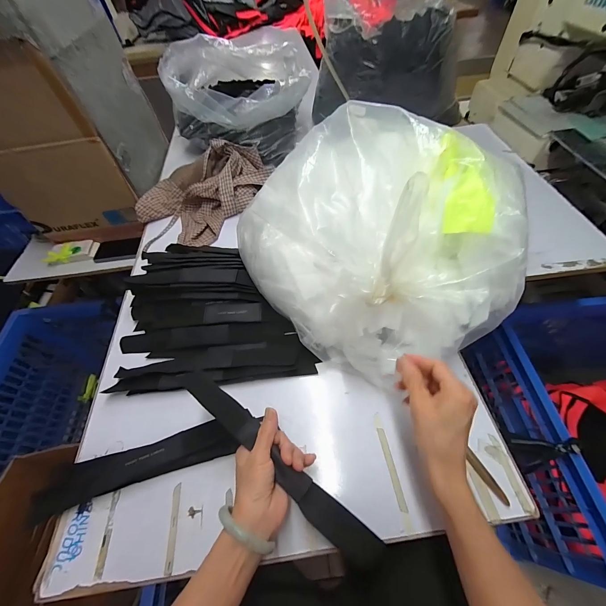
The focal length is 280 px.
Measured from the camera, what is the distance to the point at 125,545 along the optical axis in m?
0.397

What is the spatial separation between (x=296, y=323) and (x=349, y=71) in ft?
2.478

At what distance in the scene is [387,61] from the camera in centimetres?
70.3

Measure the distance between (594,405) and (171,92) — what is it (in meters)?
1.507

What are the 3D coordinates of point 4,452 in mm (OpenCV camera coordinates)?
(-906, 454, 861)

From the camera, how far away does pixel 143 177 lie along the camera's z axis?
29.87 inches

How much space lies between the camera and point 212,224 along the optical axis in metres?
0.698

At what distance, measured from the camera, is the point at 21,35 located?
469 mm

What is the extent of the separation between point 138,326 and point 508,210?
620 mm

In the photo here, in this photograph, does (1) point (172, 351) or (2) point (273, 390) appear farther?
(1) point (172, 351)

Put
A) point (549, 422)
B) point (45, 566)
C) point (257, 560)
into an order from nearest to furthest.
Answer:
point (257, 560)
point (45, 566)
point (549, 422)

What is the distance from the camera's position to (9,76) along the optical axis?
0.509 m

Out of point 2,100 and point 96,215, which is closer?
point 2,100

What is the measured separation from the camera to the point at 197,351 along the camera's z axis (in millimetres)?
492

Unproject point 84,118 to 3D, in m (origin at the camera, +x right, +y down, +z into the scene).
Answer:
(-0.442, -0.374, 0.573)

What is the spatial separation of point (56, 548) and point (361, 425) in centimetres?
42.3

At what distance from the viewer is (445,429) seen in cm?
27.5

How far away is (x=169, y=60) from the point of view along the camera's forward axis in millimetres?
779

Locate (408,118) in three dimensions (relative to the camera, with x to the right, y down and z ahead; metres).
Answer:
(0.129, -0.224, 0.344)

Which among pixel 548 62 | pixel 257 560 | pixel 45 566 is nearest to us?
pixel 257 560

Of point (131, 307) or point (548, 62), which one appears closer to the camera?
point (131, 307)

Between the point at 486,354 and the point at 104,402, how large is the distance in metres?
1.032

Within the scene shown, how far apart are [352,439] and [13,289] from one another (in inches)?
63.27
